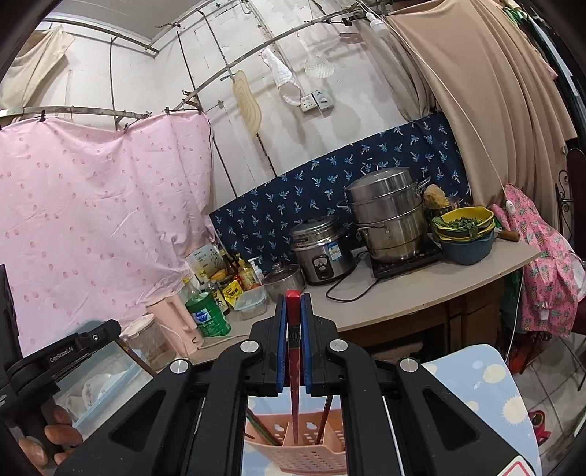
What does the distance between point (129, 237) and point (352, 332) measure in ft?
3.10

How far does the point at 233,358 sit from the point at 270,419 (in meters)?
0.33

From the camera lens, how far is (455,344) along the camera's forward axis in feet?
2.32

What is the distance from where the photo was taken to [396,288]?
0.70 m

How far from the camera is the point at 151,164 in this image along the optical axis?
3.107 feet

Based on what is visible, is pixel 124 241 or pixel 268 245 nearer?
pixel 124 241

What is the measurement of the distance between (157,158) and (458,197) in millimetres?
1489

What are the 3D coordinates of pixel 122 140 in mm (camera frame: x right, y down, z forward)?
(-869, -531, 804)

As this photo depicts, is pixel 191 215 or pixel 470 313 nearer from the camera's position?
pixel 470 313

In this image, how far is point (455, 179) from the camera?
2.710 feet

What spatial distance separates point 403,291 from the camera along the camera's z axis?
671 millimetres

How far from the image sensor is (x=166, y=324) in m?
0.68

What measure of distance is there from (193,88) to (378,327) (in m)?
1.74

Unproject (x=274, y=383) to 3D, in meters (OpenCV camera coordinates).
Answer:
(-0.007, 0.047, 0.068)

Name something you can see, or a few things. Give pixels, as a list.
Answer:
- red chopstick (294, 348)

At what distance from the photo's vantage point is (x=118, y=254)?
2.252 feet

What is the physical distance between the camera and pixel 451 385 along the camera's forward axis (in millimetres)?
305

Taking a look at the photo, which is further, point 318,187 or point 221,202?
point 221,202
